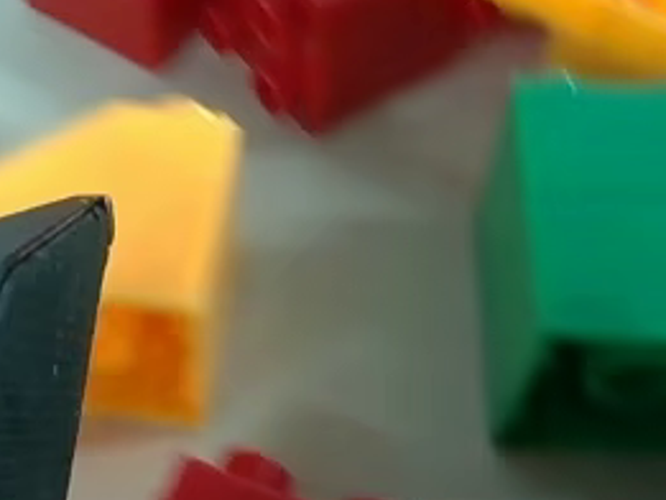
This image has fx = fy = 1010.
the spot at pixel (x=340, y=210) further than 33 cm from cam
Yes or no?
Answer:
No.
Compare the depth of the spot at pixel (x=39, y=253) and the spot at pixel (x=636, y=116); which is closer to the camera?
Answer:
It looks like the spot at pixel (x=39, y=253) is nearer.
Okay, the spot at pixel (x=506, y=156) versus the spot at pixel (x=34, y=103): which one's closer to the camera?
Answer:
The closer one is the spot at pixel (x=506, y=156).
